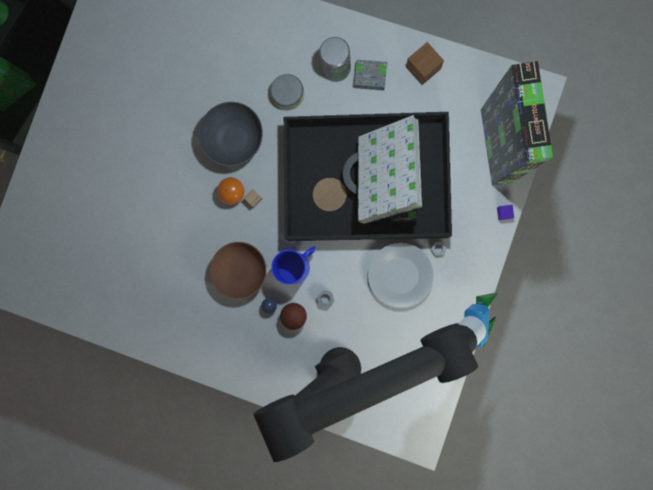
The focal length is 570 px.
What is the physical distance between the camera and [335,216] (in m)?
1.452

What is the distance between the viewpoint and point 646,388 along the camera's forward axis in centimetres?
199.0

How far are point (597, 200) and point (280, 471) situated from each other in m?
1.485

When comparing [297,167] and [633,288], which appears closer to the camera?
[297,167]

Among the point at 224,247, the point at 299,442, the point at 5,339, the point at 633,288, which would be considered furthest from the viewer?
the point at 5,339

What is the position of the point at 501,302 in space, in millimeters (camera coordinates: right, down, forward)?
(622, 204, 2038)

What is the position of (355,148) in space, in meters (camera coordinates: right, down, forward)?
(0.074, -0.246, 1.459)

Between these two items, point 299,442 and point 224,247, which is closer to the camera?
point 299,442

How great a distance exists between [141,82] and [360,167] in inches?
24.83

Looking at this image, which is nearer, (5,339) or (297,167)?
(297,167)

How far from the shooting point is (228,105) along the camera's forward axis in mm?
1440

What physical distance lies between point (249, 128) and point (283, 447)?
827 mm

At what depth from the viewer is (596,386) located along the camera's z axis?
2001mm

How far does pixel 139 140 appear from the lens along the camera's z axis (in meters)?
1.500

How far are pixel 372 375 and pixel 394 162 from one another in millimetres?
513

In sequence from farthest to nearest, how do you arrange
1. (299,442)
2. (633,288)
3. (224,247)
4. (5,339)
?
(5,339), (633,288), (224,247), (299,442)

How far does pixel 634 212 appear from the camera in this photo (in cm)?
202.6

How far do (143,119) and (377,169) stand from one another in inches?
25.16

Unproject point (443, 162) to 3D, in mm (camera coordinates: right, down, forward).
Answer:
(292, -207, 1432)

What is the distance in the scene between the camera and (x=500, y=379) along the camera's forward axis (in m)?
2.023

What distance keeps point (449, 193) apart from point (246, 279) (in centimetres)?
54.5

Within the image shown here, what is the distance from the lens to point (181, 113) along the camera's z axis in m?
1.496

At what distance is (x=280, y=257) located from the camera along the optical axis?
1.417 meters
